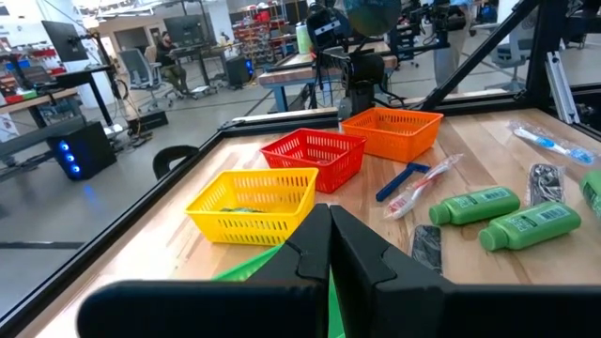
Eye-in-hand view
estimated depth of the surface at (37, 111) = 2721 mm
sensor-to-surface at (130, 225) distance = 470 mm
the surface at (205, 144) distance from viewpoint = 720 mm
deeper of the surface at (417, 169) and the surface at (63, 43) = the surface at (63, 43)
